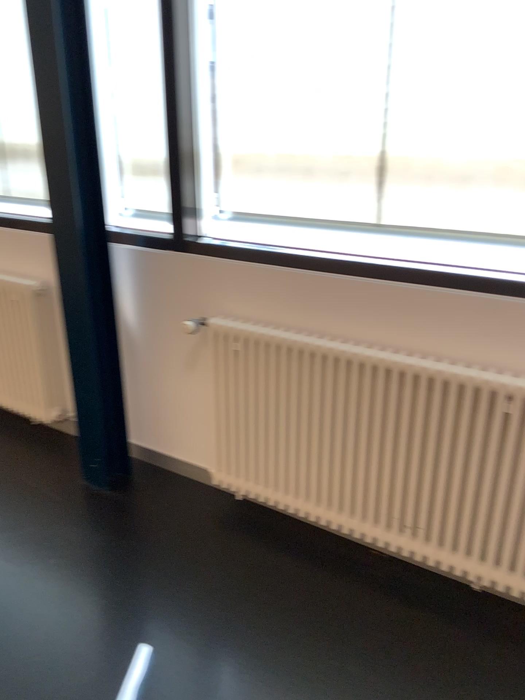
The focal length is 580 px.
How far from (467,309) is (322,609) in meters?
1.12

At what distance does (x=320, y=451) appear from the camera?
2.12 meters

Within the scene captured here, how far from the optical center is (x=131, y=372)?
2654 mm

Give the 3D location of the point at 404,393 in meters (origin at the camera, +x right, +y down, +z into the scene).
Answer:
(0.47, 0.17, 1.90)

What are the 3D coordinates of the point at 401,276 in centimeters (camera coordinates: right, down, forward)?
(46, -22, 190)

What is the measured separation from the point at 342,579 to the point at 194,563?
55 centimetres

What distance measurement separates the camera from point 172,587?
2057mm

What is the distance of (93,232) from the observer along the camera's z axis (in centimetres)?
241

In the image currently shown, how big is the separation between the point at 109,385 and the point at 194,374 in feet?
1.92

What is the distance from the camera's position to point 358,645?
1839mm

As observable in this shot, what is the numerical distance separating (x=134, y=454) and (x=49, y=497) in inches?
17.5

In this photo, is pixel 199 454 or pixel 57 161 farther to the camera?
pixel 199 454

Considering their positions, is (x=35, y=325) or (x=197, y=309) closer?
(x=197, y=309)

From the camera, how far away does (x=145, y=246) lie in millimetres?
2379

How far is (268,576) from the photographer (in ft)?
6.93

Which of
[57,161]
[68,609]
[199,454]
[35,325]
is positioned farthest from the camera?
[35,325]

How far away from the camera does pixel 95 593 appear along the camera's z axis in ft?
6.66

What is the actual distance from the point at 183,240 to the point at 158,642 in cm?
144

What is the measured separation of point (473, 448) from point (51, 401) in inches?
76.7

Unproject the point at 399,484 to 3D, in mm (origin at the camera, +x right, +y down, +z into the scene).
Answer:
(481, 495, 2025)

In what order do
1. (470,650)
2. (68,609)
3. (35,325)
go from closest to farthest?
(470,650) < (68,609) < (35,325)

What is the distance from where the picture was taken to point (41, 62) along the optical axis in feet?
6.81

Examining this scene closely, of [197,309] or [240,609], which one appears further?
[197,309]
